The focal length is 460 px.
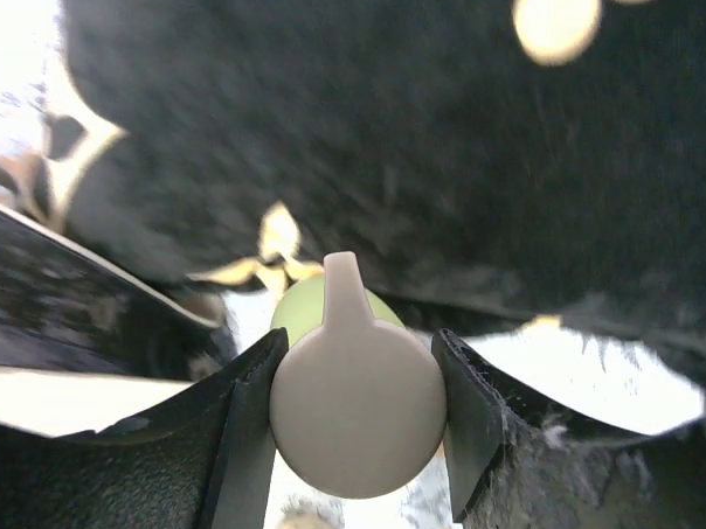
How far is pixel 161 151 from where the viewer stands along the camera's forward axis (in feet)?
0.933

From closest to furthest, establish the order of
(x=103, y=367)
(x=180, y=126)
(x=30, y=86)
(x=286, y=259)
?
(x=180, y=126)
(x=103, y=367)
(x=286, y=259)
(x=30, y=86)

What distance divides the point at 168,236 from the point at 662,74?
0.315 metres

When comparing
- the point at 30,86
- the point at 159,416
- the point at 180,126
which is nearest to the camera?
the point at 159,416

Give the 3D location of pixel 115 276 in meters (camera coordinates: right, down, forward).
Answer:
(-0.167, 0.008, 0.323)

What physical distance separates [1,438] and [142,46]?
29.1 centimetres

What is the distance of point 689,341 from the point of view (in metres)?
0.350

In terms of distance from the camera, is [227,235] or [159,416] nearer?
[159,416]

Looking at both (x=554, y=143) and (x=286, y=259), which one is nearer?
(x=554, y=143)

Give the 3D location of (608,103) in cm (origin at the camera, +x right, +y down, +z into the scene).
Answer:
(13.7, -8.7, 24.3)

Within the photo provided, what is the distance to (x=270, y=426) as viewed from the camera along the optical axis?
11.4cm

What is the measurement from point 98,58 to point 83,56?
0.047 feet

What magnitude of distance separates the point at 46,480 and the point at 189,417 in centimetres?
3.5

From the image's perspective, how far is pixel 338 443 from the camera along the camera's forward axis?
11.4 cm

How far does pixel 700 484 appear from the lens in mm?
33

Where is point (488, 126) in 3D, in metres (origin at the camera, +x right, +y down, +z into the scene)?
(0.074, -0.075, 0.250)

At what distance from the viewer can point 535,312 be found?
34.5cm

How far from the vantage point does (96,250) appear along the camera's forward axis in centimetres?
34.1

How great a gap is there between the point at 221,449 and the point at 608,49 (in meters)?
0.268

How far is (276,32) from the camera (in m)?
0.256

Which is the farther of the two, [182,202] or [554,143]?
[182,202]

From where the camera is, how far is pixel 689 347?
36.5 cm

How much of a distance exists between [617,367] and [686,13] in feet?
1.088
